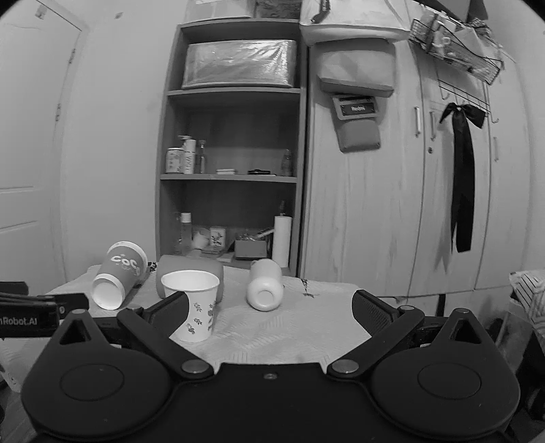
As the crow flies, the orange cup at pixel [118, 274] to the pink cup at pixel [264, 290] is 23.4 cm.
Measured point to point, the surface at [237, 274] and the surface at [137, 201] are 90.9 cm apart.
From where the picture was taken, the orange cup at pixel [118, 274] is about 34.4 cm away.
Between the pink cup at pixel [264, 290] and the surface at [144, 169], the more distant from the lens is the surface at [144, 169].
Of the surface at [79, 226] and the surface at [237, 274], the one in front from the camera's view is the surface at [237, 274].
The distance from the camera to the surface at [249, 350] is 28.2 cm.
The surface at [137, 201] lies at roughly 114.6 cm from the camera.
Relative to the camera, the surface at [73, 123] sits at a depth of 105.6 cm.
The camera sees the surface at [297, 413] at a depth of 4.2 cm.
